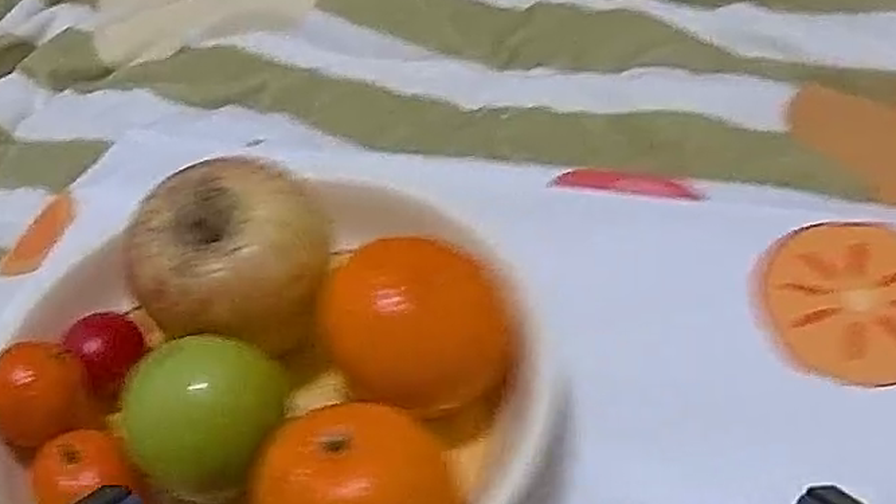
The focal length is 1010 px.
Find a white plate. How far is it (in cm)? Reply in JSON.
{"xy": [527, 454], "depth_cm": 28.7}
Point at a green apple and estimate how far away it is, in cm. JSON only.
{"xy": [204, 417], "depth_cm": 28.9}
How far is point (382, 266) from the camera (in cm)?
31.7
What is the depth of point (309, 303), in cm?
32.9
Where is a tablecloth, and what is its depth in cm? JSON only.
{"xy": [715, 401], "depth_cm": 33.4}
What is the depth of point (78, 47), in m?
0.906
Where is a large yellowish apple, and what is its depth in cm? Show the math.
Location: (231, 253)
Endpoints: (125, 244), (328, 267)
Size in the image = sqrt((328 - 125)**2 + (267 - 244)**2) = 204 px
Actual size ~ 7.0 cm
Depth = focal length * actual size / size in the image = 1010 * 7.0 / 204 = 34.7 cm
